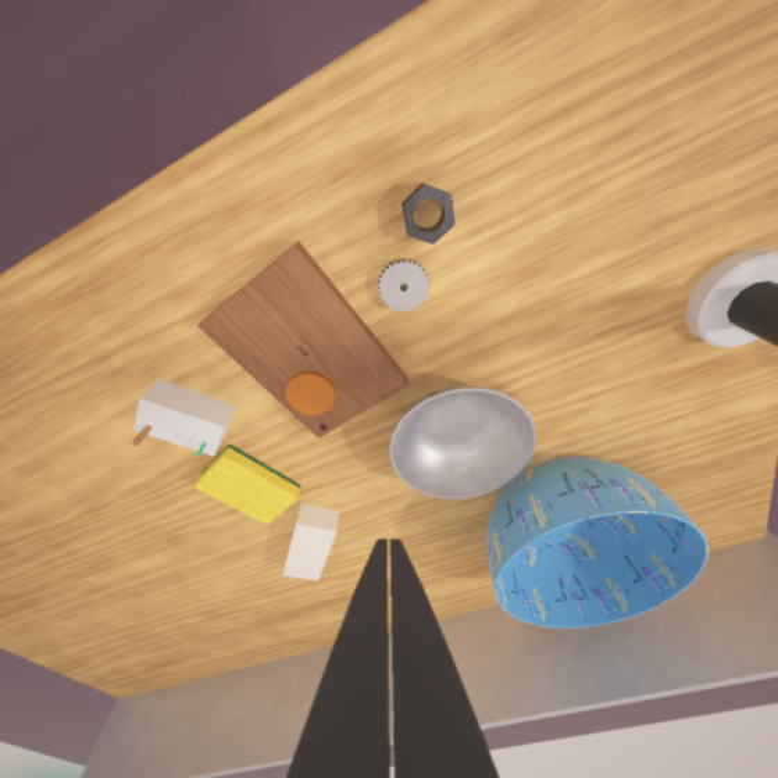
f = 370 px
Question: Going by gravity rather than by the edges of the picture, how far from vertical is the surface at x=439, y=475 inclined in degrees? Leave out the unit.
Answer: 35

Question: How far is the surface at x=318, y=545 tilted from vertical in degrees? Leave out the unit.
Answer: 90

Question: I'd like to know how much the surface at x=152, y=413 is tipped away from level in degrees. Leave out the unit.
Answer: 0

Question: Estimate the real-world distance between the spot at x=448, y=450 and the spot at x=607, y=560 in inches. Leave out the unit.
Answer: 12

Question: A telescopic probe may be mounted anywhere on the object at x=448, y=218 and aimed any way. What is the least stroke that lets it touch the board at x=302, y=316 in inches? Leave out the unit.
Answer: 3

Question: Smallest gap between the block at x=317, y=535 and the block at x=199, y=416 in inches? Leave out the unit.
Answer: 6

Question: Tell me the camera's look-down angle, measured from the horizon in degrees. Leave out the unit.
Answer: 57

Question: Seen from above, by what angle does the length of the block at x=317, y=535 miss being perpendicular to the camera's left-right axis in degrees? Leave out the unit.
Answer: 19

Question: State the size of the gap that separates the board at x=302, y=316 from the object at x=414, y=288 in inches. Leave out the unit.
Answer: 1

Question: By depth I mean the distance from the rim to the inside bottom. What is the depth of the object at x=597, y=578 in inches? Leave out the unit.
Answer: 4

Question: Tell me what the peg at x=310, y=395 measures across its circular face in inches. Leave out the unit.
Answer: 2

